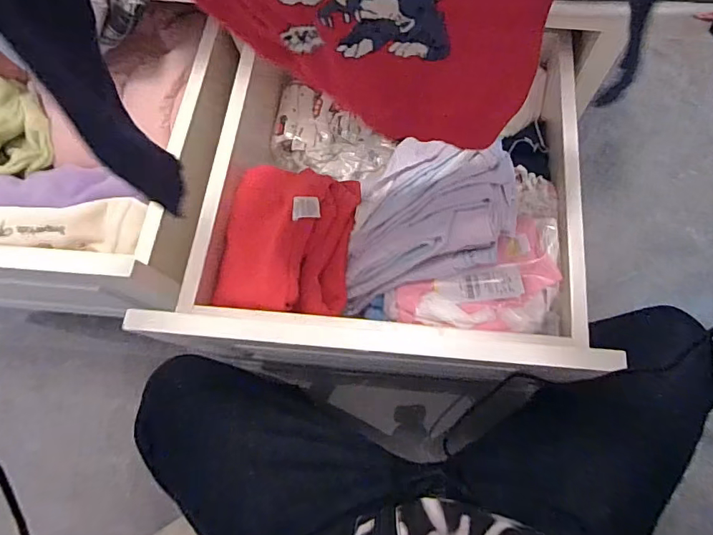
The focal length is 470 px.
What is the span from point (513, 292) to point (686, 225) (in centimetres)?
54.3

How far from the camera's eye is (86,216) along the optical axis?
60.9cm

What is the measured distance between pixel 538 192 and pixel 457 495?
36.4cm

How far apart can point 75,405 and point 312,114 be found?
2.040 ft

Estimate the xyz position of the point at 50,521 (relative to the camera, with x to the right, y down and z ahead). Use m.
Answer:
(-0.458, 0.379, 0.810)

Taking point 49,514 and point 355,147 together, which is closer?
point 355,147

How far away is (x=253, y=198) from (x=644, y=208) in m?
0.74

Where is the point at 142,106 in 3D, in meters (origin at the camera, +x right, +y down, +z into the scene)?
(-0.288, -0.222, 0.657)

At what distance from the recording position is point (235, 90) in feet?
2.05

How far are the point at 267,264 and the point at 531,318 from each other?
30.7cm

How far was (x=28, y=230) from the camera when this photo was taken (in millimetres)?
614

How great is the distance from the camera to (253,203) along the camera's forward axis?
23.99 inches

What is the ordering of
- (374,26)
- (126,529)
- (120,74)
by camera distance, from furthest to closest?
(126,529), (120,74), (374,26)

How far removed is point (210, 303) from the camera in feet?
1.89

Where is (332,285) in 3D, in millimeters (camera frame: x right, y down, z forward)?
(-27, 20, 606)

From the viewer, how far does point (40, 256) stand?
1.546 ft

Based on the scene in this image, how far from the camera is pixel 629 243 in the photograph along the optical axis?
2.818ft

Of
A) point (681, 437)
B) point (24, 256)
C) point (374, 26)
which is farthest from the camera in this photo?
point (681, 437)

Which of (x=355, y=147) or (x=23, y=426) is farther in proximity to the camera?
(x=23, y=426)

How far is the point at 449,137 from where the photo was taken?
18.78 inches

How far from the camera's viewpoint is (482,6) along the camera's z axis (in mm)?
340

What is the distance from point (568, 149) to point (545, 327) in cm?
22.3

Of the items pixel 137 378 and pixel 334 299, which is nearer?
pixel 334 299
